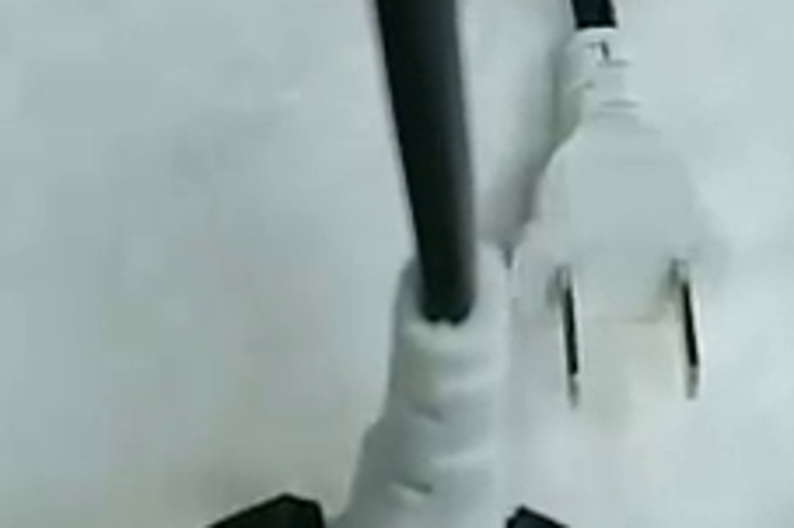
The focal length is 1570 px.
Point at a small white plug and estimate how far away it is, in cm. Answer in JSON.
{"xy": [617, 239], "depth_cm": 17.3}
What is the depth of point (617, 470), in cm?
17.1
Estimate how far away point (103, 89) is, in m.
0.197
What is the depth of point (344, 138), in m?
0.194
